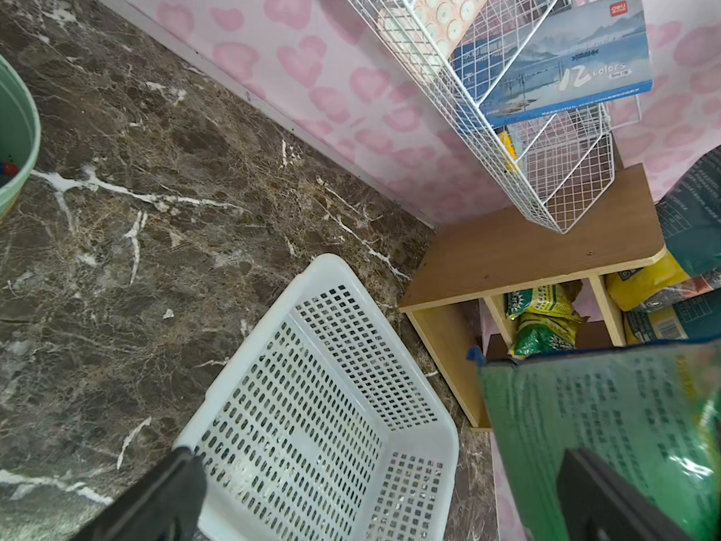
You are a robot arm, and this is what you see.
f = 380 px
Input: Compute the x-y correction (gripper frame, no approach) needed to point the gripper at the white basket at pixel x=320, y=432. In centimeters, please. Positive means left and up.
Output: (7.8, -32.2)
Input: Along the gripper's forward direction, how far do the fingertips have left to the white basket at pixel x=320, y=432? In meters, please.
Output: 0.272
